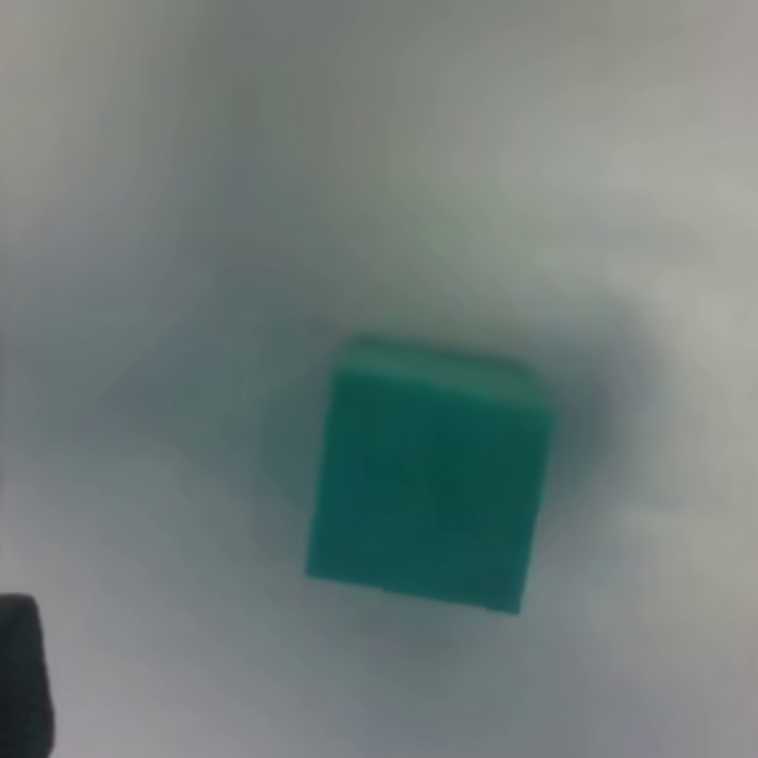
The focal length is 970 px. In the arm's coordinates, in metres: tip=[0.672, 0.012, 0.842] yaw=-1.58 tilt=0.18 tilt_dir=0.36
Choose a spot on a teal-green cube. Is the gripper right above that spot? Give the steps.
Teal-green cube: pixel (427, 477)
Spot straight below the gripper: (429, 473)
Offset right in the image: about 0.000 m
Offset up in the image: about -0.001 m
Image right, in the arm's axes = (cos(yaw), sin(yaw)) = (cos(-1.58), sin(-1.58)) = (-0.009, -1.000)
Image up, in the arm's axes = (-sin(yaw), cos(yaw)) = (1.000, -0.009)
Move = offset right * image right + offset up * image up = 0.000 * (-0.009, -1.000) + (-0.001) * (1.000, -0.009) = (-0.001, 0.000) m
Goal = tip + move = (0.672, 0.012) + (-0.001, 0.000) = (0.671, 0.012) m
Length of the move = sqrt((-0.001)^2 + 0.000^2) = 0.001 m
Lined up (within 0.02 m)? 0.001 < 0.02, so yes
